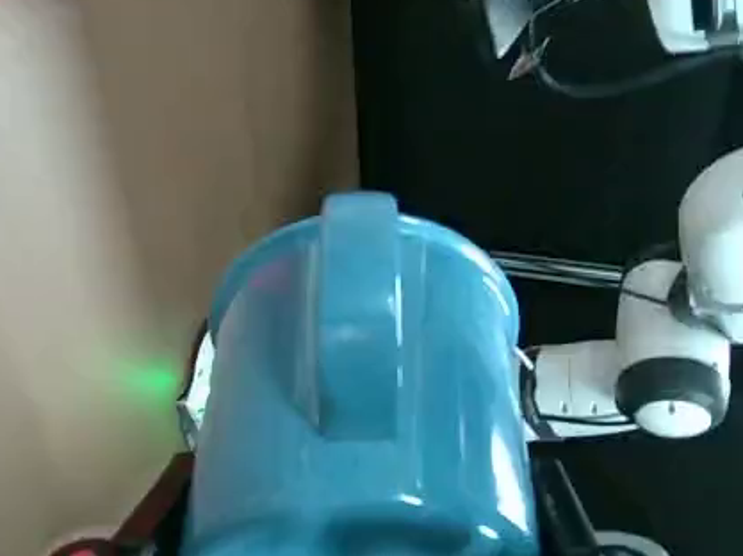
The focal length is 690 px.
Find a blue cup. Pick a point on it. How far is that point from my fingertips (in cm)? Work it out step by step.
Where the fingertips would meet: at (370, 478), depth ≈ 15.6 cm
Blue cup: at (359, 537), depth ≈ 10.8 cm
Forward = object depth − fingertip depth = 10.8 − 15.6 = -4.8 cm
Right of the fingertips ≈ 0.1 cm
Down from the fingertips ≈ -0.6 cm
Total distance = √(forward² + right² + down²) = √((-4.8)² + 0.1² + (-0.6)²) = 4.8 cm
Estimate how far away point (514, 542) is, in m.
0.112
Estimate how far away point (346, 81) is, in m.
1.390
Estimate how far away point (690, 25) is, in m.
0.348
